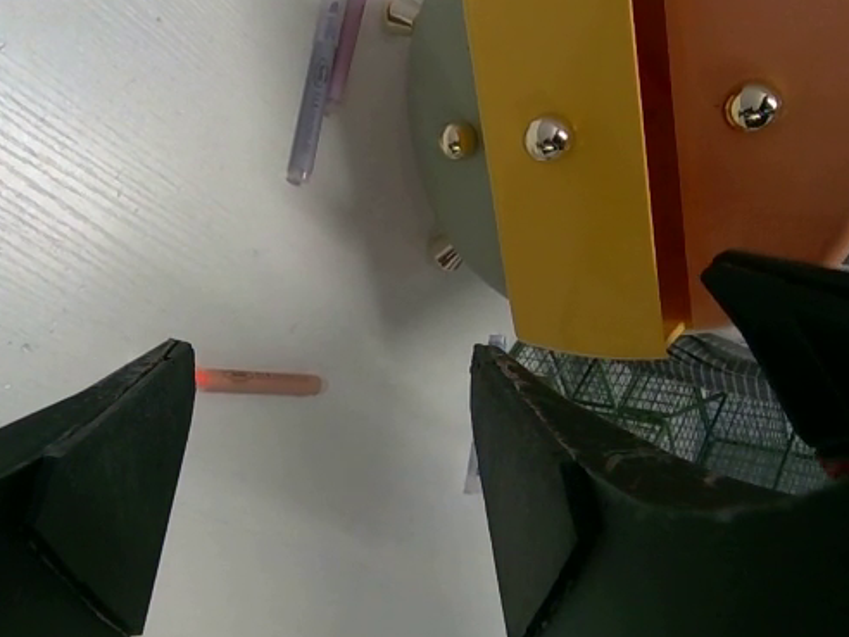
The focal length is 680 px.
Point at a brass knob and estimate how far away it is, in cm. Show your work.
Position in the image: (753, 106)
Edge pixels: (735, 92), (767, 124)
Apparent span = sqrt((767 - 735)^2 + (124 - 92)^2) = 45 px
Real span ≈ 1.8 cm
Distance from the camera = focal length * real span / apparent span = 680 * 1.8 / 45 = 27.2 cm
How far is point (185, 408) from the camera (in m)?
0.142
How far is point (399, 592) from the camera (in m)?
0.458
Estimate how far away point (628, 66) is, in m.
0.279
